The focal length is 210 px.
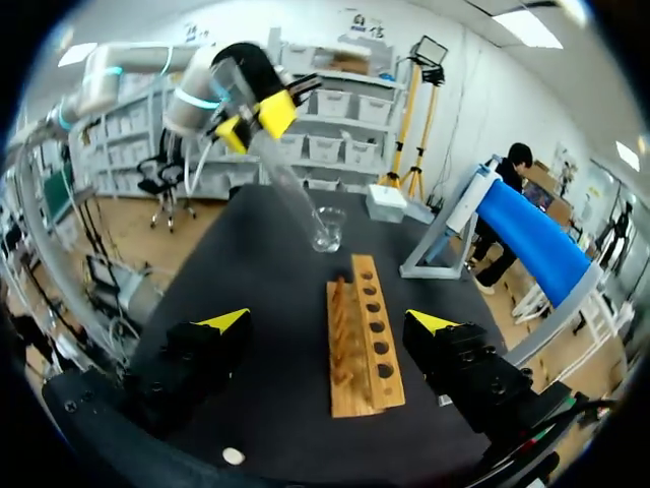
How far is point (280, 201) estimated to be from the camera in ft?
2.162

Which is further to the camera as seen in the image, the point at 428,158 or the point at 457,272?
the point at 428,158

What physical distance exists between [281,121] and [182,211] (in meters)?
2.302

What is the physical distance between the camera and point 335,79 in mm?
1725

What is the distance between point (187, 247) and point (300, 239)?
4.744 feet

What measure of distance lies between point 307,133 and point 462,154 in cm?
190.2

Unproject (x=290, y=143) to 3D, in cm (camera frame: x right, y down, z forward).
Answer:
(-33.2, -81.2, 171.7)

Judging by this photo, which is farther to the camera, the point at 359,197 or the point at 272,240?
the point at 359,197

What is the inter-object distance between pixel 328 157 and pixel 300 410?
1819mm

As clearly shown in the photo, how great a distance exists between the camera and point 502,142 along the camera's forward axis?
200.4 cm

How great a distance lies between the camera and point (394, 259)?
48.9 centimetres

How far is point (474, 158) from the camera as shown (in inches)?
85.68

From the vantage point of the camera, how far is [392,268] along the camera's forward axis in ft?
1.518

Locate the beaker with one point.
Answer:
(327, 229)

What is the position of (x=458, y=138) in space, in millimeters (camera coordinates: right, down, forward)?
(1569, -1198, 2056)

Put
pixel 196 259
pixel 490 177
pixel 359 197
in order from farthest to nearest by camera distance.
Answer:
pixel 359 197, pixel 196 259, pixel 490 177

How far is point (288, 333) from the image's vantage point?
1.005 feet

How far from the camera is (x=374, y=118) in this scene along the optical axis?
160.7 cm
